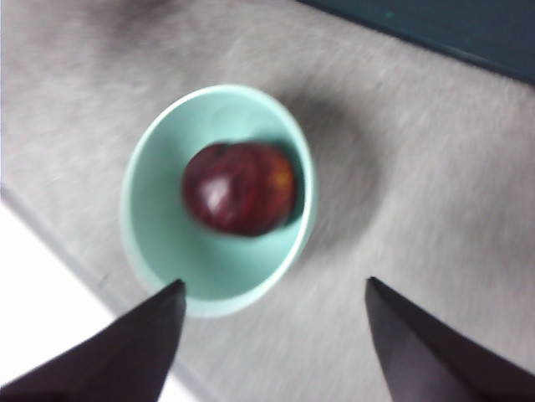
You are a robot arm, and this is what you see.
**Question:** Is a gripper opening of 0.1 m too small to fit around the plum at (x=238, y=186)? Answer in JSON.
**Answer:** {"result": false}

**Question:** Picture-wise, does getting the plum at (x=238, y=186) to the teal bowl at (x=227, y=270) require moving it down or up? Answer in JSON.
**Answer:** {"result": "down"}

